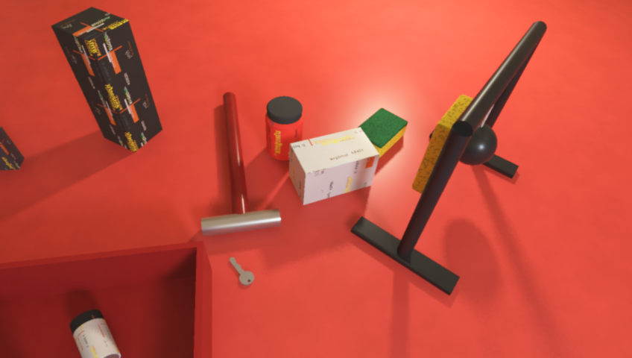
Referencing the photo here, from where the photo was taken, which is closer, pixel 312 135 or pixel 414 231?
pixel 414 231

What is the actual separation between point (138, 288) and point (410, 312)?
0.35m

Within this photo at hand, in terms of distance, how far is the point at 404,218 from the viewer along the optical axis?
59.3 cm

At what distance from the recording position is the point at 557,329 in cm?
49.3

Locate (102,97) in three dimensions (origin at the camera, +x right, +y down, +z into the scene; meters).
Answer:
(-0.319, -0.122, 0.569)

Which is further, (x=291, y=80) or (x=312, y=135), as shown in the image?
(x=291, y=80)

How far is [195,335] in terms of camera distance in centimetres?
38.5

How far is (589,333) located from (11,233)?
2.582 feet

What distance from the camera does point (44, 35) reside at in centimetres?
85.5

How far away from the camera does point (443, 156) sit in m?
0.39

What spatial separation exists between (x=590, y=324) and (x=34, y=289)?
70.4 cm

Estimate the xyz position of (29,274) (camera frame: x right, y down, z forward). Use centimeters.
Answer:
(-32.7, 10.9, 43.3)

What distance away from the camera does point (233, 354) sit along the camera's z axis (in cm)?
44.6

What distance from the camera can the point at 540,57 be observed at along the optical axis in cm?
94.5

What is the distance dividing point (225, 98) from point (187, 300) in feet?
1.26

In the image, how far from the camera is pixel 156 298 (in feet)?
1.57

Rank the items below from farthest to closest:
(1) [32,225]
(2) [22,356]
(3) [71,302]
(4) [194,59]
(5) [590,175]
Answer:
1. (4) [194,59]
2. (5) [590,175]
3. (1) [32,225]
4. (3) [71,302]
5. (2) [22,356]
